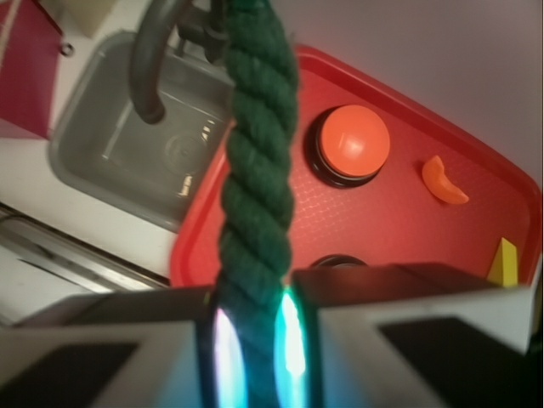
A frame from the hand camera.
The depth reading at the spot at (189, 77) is 28.8 centimeters.
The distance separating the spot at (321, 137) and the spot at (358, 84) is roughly 8.2 centimeters.
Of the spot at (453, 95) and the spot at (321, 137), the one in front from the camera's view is the spot at (321, 137).
